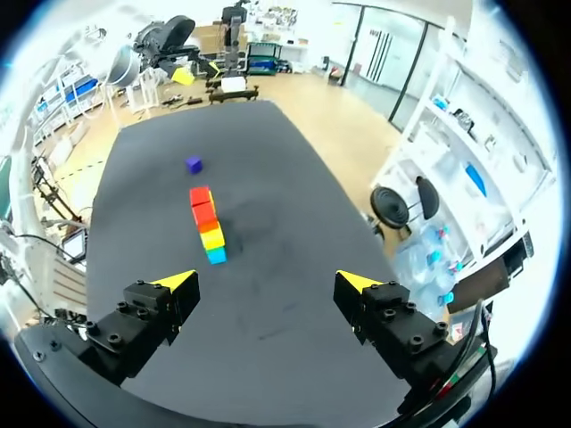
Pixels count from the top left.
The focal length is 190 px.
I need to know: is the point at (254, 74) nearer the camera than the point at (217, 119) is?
no
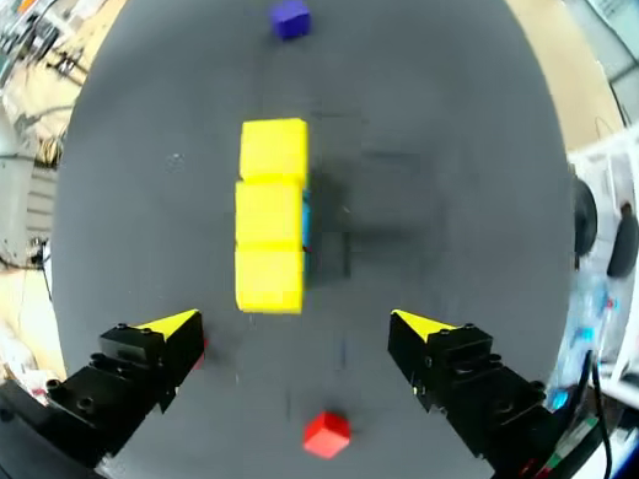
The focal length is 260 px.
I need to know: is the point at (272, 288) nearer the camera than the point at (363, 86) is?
yes
